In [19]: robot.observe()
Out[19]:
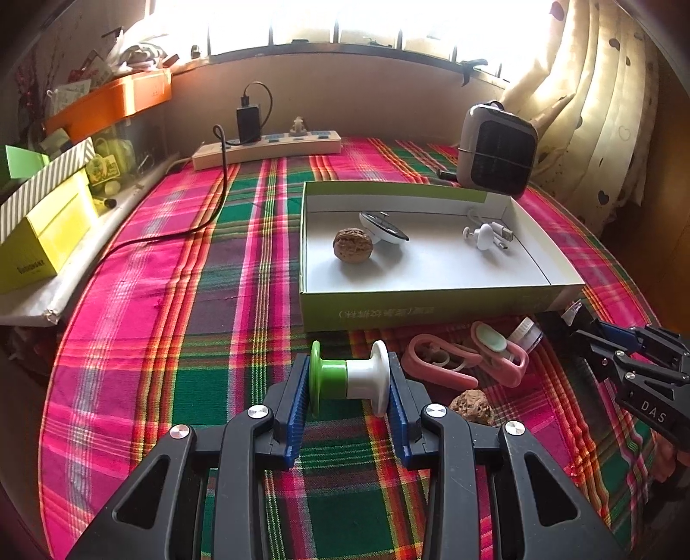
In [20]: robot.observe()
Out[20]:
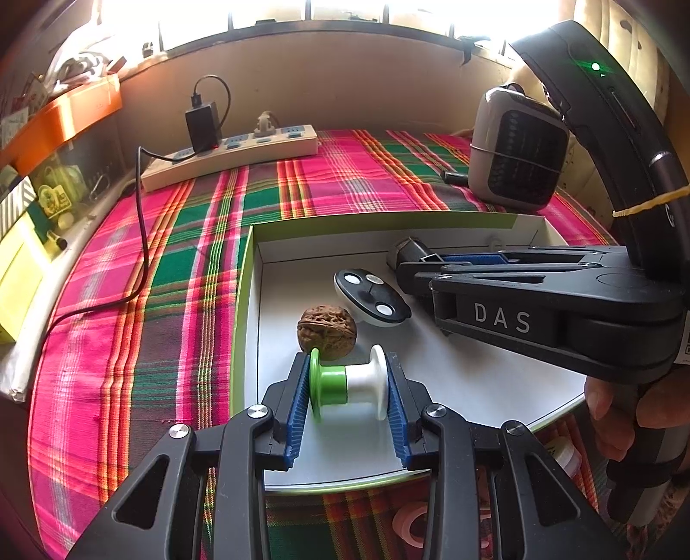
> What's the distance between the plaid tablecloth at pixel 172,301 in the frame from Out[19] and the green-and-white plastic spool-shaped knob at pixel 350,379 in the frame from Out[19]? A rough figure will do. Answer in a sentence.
The 3D distance between the plaid tablecloth at pixel 172,301 in the frame from Out[19] and the green-and-white plastic spool-shaped knob at pixel 350,379 in the frame from Out[19] comes to 158 mm.
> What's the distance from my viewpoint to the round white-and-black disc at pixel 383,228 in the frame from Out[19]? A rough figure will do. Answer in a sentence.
The distance between the camera and the round white-and-black disc at pixel 383,228 in the frame from Out[19] comes out to 203 mm.
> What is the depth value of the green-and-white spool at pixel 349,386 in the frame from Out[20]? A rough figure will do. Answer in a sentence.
The camera depth at the green-and-white spool at pixel 349,386 in the frame from Out[20] is 103 mm.
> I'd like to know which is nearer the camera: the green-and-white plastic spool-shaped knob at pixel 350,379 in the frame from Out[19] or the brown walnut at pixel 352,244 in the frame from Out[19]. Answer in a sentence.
Between the brown walnut at pixel 352,244 in the frame from Out[19] and the green-and-white plastic spool-shaped knob at pixel 350,379 in the frame from Out[19], the nearer to the camera turns out to be the green-and-white plastic spool-shaped knob.
